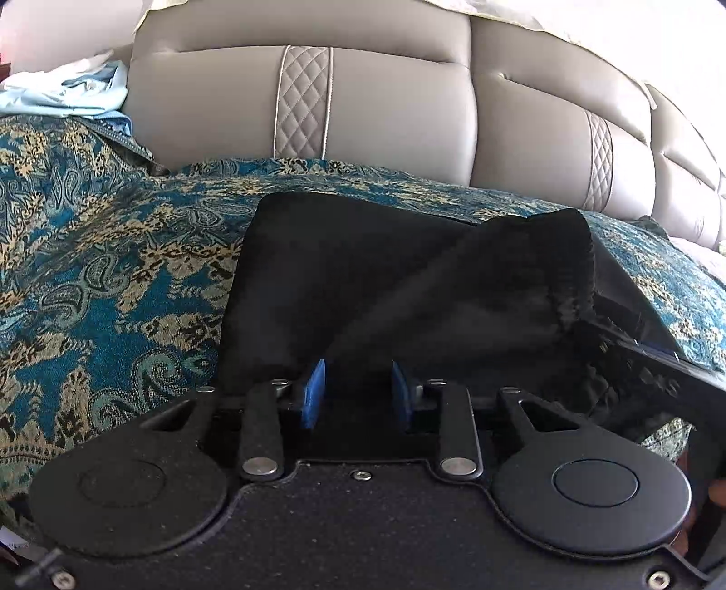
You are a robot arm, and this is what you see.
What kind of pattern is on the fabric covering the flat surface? It has a paisley and floral pattern.
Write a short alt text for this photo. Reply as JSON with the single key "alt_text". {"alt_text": "A gripper in front of a folded black cloth on a covered surface, with a padded backrest behind it."}
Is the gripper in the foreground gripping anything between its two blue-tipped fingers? No, nothing appears gripped
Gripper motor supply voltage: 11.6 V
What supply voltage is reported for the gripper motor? The gripper motor supply voltage is 11.6 V.
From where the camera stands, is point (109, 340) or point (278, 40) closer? point (109, 340)
